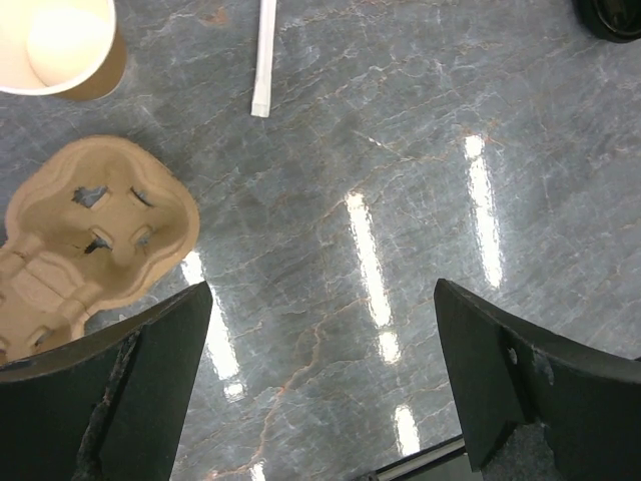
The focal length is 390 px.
[request] What's the depth to the white wrapped straw at (262,60)?
A: 0.166 meters B: 0.089 meters C: 0.311 meters
[reply] C
[request] Which is further off, the tan cup carrier at (85,235) or point (282,326)?
A: the tan cup carrier at (85,235) B: point (282,326)
[reply] B
[request] What is the range offset of point (466,115) behind point (94,466)?
A: 2.506 meters B: 0.289 meters C: 0.593 meters D: 1.219 meters
[reply] B
[request] How far away does the takeout coffee cup at (55,45) sit from the point where this was shot?
A: 0.171 meters B: 0.272 meters C: 0.108 meters
[reply] B
[request] Which sits further from the lens, point (358,430) or point (514,407)?
A: point (358,430) B: point (514,407)
[reply] A
[request] Please determine how far apart the white wrapped straw at (262,60) and the tan cup carrier at (85,235) are.
A: 0.087 meters B: 0.129 meters C: 0.191 meters D: 0.058 meters
[reply] C
